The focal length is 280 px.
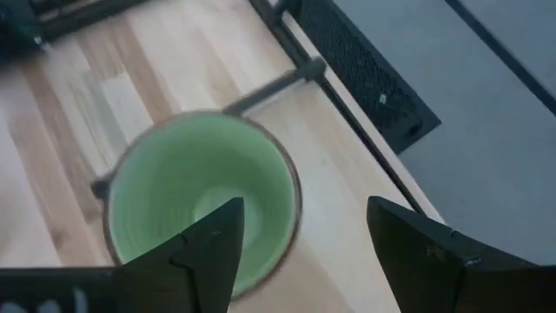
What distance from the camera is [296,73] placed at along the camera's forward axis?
0.258m

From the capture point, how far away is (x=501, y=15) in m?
1.626

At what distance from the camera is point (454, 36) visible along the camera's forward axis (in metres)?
1.565

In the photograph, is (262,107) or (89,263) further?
(89,263)

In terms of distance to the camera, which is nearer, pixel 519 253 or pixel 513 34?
pixel 519 253

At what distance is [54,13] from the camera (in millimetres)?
440

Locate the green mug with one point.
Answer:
(200, 200)

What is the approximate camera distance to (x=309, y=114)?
255 millimetres

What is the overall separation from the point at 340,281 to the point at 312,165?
0.308 ft

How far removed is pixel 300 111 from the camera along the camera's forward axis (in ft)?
0.839

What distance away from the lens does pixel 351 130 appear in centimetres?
25.1

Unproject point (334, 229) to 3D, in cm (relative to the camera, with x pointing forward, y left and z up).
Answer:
(22.7, -4.5, -5.7)

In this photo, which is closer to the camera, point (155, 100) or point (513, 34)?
point (155, 100)

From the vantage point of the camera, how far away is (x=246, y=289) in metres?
0.118

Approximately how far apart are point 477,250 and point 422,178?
1.396m

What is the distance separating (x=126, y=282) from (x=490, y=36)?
208.4 cm

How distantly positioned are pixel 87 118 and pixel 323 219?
1.219 feet

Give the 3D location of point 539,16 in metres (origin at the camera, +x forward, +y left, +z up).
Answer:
(1.638, -1.528, 0.834)
